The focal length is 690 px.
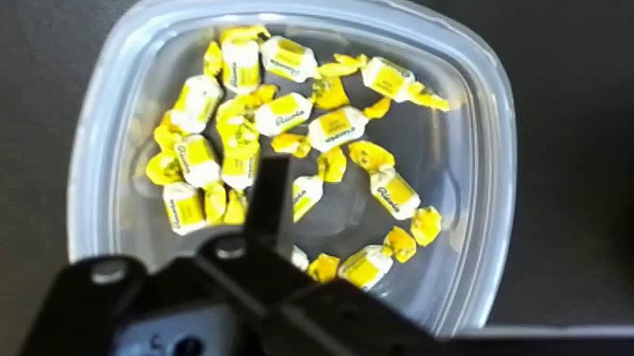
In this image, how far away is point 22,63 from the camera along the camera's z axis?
1.048ft

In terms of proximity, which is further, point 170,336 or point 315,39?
point 315,39

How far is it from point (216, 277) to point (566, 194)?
9.99 inches

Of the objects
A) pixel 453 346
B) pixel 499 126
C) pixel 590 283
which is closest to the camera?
pixel 453 346

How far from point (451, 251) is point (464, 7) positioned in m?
0.113

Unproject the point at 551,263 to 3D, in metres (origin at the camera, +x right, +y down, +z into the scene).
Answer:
(0.114, 0.042, 0.332)

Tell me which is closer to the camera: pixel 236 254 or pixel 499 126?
pixel 236 254

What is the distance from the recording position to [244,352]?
11.8 centimetres

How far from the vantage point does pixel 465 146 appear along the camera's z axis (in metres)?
0.303

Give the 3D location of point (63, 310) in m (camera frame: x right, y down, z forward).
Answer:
(-0.036, 0.019, 0.103)

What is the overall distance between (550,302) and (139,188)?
20.4cm

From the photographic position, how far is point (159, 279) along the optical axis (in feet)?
0.388

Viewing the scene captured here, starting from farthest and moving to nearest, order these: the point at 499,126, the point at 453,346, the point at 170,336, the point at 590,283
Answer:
the point at 590,283 → the point at 499,126 → the point at 170,336 → the point at 453,346

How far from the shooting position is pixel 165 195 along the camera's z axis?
0.328 m

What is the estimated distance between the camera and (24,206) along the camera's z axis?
0.332 metres

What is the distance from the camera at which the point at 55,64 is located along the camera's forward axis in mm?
319

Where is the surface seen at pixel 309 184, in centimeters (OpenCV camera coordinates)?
(-0.4, 0.3, 32.3)

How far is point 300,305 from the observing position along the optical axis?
0.095 metres

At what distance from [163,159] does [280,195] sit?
0.199 metres

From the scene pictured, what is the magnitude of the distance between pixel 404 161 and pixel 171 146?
10.9 centimetres

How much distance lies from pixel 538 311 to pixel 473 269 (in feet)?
0.210

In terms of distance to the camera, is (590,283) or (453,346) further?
(590,283)

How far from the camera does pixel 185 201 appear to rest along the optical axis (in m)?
0.329
